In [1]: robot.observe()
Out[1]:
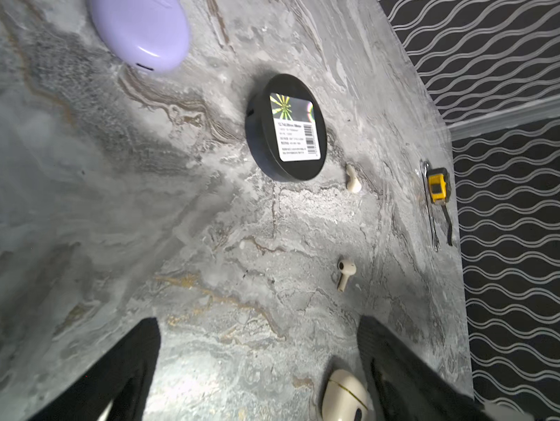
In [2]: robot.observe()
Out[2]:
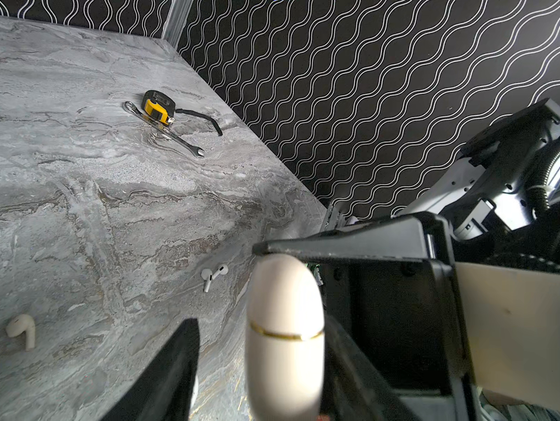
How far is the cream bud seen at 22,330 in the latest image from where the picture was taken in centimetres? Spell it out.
twenty centimetres

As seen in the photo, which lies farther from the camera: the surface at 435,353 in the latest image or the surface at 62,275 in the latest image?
the surface at 62,275 in the latest image

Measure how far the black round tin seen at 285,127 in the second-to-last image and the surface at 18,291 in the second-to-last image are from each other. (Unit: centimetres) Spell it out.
seventeen centimetres

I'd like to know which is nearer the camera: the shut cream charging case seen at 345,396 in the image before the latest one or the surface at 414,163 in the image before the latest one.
the shut cream charging case seen at 345,396 in the image before the latest one

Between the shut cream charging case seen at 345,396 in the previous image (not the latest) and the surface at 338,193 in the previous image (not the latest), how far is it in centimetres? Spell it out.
eighteen centimetres

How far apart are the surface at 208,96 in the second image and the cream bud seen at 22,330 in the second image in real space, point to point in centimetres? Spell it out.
sixty-three centimetres

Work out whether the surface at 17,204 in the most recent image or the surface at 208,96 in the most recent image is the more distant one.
the surface at 208,96 in the most recent image

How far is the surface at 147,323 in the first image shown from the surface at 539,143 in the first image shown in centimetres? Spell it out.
one hundred one centimetres

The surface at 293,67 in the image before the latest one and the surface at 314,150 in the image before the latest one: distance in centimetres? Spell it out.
nine centimetres

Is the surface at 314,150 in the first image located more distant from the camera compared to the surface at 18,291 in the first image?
yes

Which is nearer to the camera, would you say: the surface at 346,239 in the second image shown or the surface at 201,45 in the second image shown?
the surface at 346,239 in the second image shown

